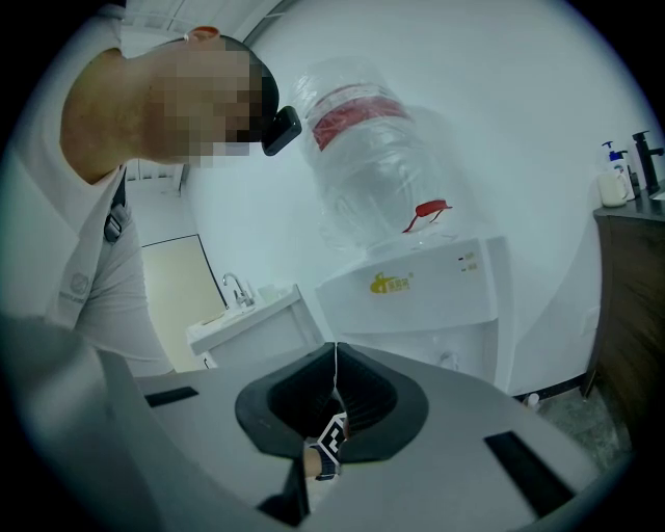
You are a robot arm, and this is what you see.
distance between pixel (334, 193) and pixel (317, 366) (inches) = 10.4
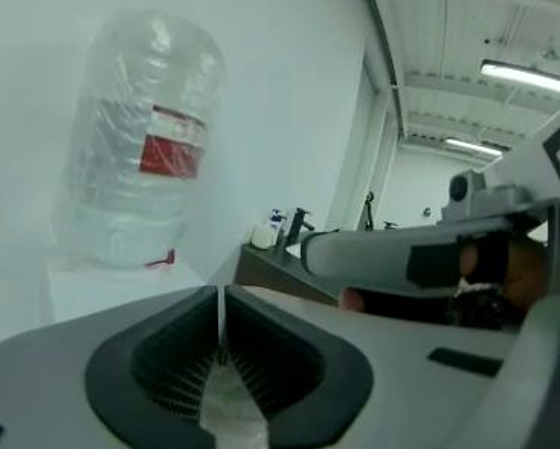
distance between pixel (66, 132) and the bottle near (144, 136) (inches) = 10.0
